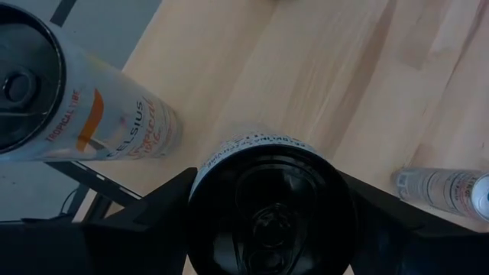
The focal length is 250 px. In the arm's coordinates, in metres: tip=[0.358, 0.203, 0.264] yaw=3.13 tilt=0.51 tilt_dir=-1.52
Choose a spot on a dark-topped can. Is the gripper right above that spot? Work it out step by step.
Dark-topped can: pixel (269, 205)
Going straight down, the gripper lands at: (268, 183)
Gap right in the picture ~ -0.002 m
Gap up in the picture ~ -0.007 m
Picture right, in the arm's axes = (cos(yaw), sin(yaw)) = (cos(3.13), sin(3.13)) = (-1.000, 0.012)
Picture up, in the arm's axes = (-sin(yaw), cos(yaw)) = (-0.012, -1.000)
Move = gap right * picture right + gap up * picture up = -0.002 * (-1.000, 0.012) + (-0.007) * (-0.012, -1.000) = (0.002, 0.007) m
Target = tip + move = (0.358, 0.203) + (0.002, 0.007) = (0.360, 0.210) m
Distance to move = sqrt(0.002**2 + 0.007**2) = 0.007 m
Lined up (within 0.02 m)? 0.007 < 0.02, so yes
